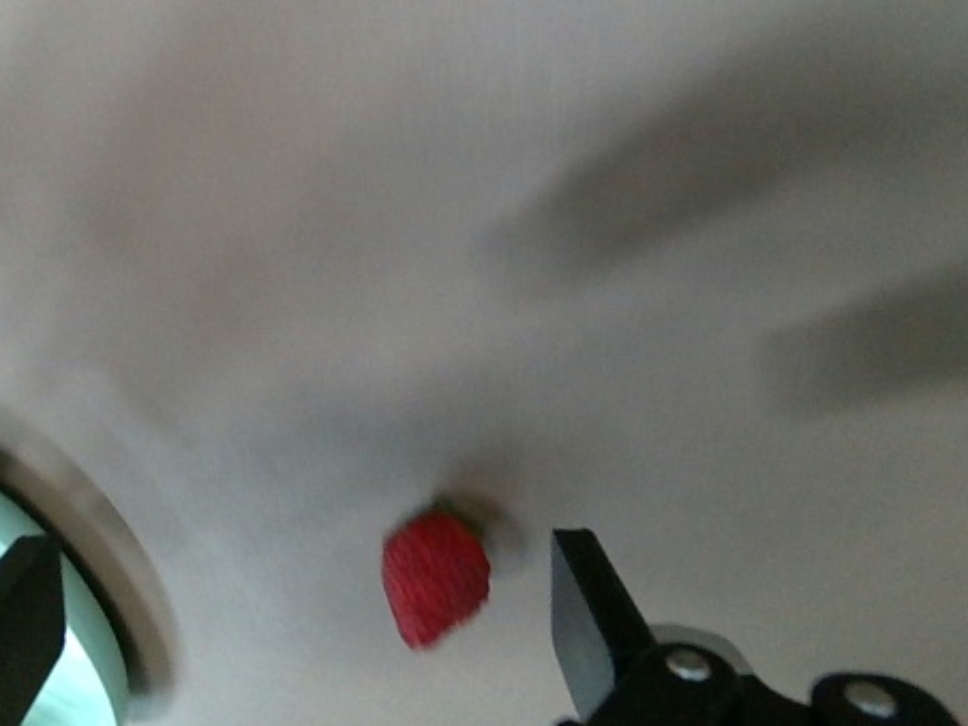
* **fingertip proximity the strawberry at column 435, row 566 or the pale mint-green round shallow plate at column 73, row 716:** strawberry
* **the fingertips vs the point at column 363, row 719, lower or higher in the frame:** higher
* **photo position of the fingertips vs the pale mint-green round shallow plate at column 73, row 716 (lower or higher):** higher
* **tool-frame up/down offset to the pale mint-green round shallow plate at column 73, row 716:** down: 22.7 cm
